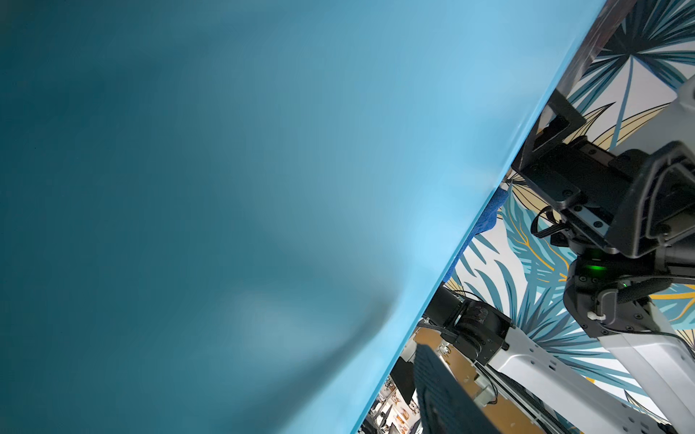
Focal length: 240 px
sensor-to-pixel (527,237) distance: 25.2in
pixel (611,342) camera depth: 11.0in
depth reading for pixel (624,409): 13.5in
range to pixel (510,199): 25.5in
